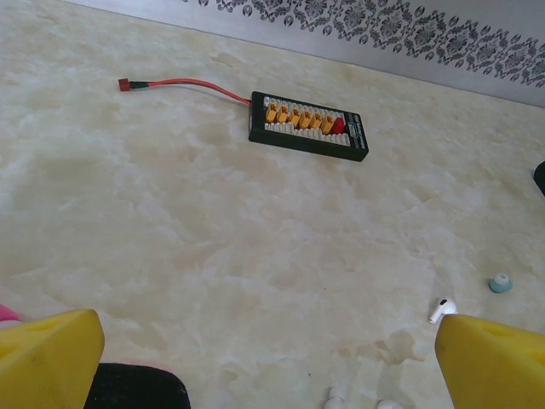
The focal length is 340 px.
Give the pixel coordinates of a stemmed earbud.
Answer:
(442, 309)

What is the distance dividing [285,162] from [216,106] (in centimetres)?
10.7

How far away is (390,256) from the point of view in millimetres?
342

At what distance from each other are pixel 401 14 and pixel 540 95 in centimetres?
34.8

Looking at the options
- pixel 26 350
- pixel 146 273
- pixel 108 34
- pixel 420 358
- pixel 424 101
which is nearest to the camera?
pixel 26 350

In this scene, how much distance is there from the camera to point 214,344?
0.251m

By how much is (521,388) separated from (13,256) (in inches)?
11.87

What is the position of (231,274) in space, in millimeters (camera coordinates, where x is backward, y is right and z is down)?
(-286, -30, 57)

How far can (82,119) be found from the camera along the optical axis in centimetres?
33.4

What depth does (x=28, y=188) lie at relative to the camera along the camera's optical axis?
28.0 cm

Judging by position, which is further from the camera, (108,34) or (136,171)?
(108,34)

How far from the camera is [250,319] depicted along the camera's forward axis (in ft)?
0.883

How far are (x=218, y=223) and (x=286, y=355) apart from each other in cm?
12.7

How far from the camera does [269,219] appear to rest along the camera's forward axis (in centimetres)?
32.7

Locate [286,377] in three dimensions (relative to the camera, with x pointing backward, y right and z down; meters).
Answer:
(-0.252, 0.015, 0.129)

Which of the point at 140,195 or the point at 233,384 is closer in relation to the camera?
the point at 233,384

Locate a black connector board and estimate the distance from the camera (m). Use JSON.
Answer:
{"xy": [308, 127], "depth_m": 0.400}

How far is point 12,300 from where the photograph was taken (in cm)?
23.2

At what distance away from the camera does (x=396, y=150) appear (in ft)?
1.447
